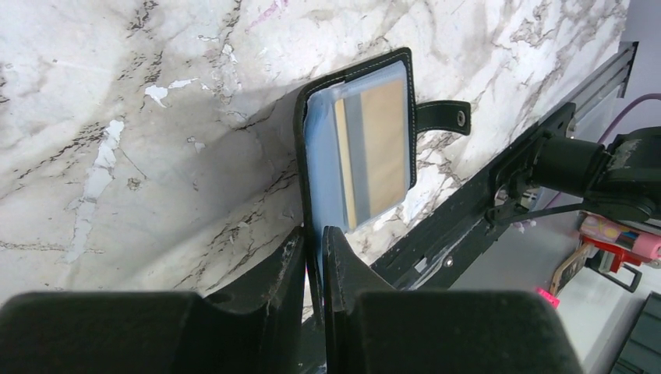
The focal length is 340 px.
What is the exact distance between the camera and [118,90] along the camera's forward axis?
0.410ft

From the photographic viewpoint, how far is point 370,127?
19.0 cm

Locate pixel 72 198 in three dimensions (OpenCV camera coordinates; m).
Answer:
(-0.099, 0.003, 0.127)

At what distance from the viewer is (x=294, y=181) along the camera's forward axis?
0.193m

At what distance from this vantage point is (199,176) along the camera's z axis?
0.510ft

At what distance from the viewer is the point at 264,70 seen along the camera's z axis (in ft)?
0.523

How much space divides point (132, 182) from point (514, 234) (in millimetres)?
473

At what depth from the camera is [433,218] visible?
31.1 cm

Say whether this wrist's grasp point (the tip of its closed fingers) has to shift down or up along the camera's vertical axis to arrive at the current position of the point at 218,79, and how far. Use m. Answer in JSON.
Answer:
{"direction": "up", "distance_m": 0.067}

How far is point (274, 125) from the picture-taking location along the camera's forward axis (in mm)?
172

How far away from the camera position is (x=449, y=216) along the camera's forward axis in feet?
1.077

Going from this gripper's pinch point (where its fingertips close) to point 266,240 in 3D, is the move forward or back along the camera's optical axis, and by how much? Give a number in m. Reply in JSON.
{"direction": "forward", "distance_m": 0.044}

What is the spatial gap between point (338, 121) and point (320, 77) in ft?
0.091

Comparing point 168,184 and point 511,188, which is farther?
point 511,188

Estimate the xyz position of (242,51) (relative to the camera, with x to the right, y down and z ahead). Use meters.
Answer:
(-0.041, -0.062, 0.150)

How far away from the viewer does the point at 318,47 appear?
17.4 centimetres

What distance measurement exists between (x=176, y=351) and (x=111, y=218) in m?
0.129

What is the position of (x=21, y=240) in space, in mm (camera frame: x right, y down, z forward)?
(-113, 18, 121)

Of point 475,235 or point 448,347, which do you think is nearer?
point 448,347

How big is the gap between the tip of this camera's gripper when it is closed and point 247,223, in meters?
0.051

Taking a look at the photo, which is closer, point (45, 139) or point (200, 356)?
point (200, 356)

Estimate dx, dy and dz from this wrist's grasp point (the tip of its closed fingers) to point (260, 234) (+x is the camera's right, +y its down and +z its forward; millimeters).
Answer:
(-34, 6, 41)

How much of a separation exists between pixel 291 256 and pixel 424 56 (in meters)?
0.183

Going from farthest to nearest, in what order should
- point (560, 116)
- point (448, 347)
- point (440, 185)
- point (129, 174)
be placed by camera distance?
point (560, 116) → point (440, 185) → point (129, 174) → point (448, 347)

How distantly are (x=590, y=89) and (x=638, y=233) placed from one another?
337 millimetres

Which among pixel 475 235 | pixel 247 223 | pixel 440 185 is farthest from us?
pixel 475 235

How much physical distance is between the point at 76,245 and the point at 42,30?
0.078m
